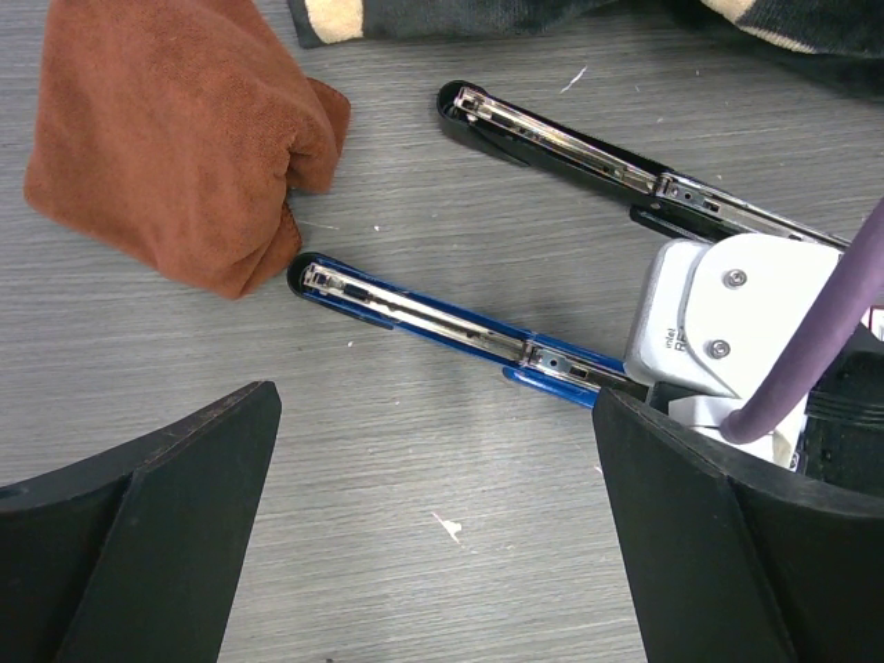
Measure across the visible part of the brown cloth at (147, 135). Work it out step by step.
Real size ≈ 15.1 cm
Opposite edges: (37, 121), (338, 162)
Size in pixels = √((338 - 37)² + (162 - 121)²) = 304 px
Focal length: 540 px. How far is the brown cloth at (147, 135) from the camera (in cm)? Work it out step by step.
Depth = focal length × real size / size in pixels = 540 × 15.1 / 304 = 26.8 cm
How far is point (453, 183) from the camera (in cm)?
33.8
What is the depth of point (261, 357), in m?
0.33
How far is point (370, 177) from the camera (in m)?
0.33
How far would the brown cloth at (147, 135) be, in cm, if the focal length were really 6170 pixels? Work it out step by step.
Depth = focal length × real size / size in pixels = 6170 × 15.1 / 304 = 306.5 cm
